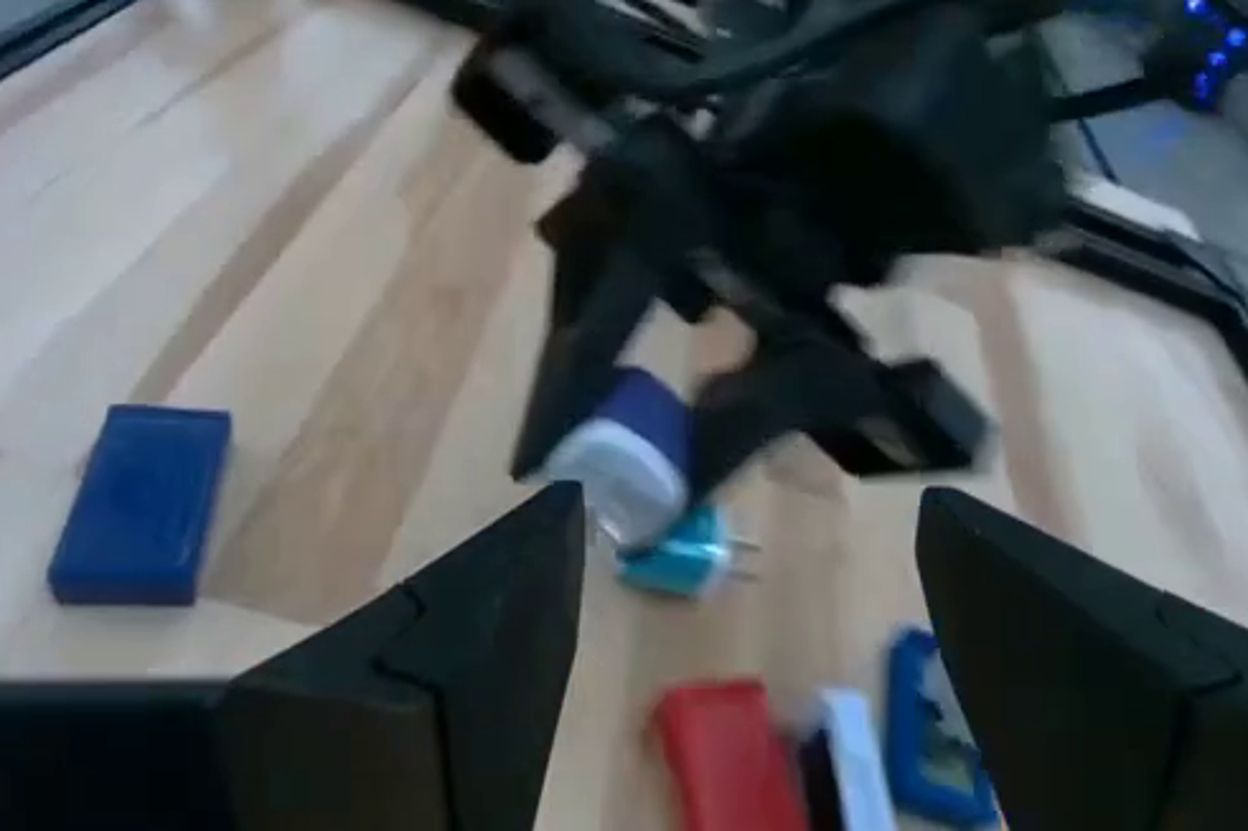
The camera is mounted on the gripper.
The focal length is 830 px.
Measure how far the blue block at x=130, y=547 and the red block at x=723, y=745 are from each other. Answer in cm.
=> 18.1 cm
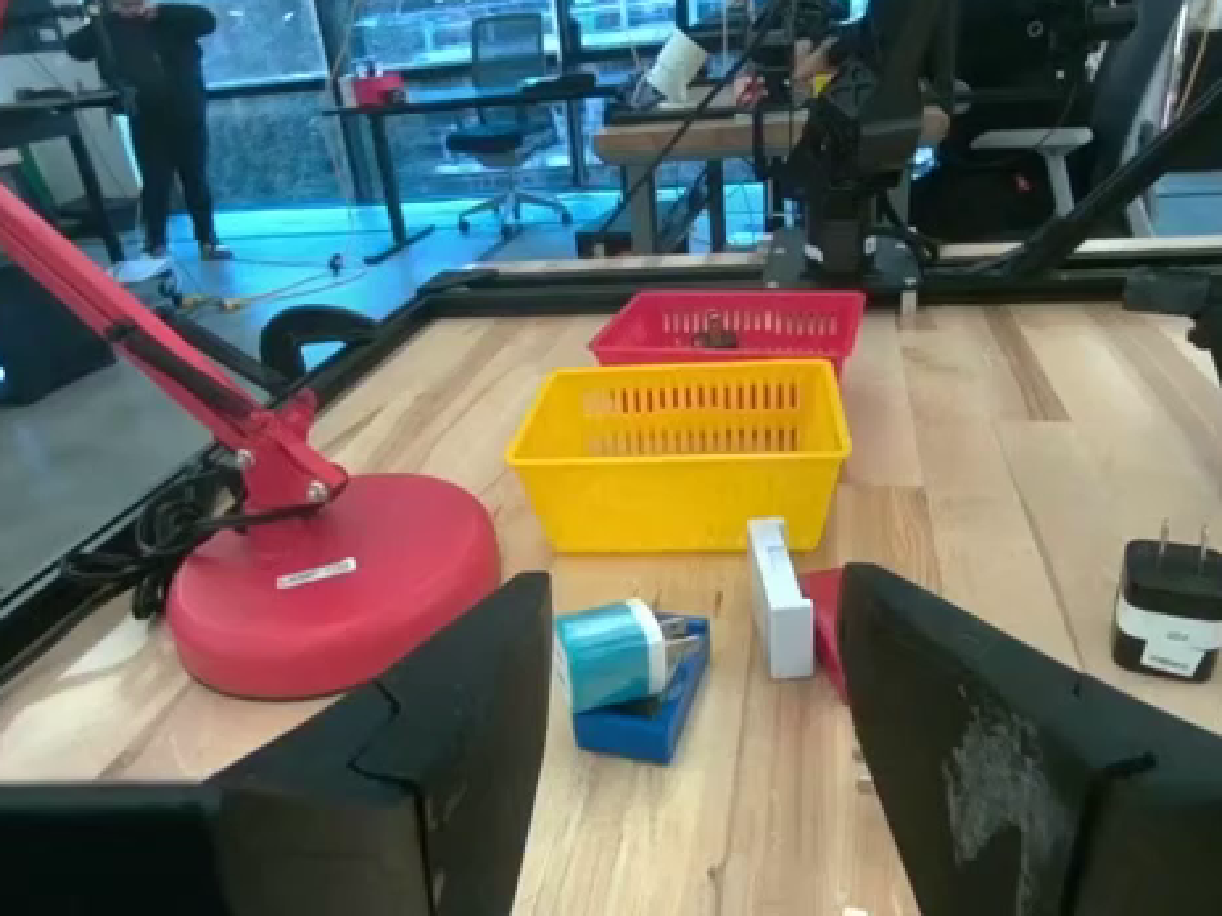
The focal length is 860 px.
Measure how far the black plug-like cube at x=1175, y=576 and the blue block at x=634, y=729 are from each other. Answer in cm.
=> 19.5 cm
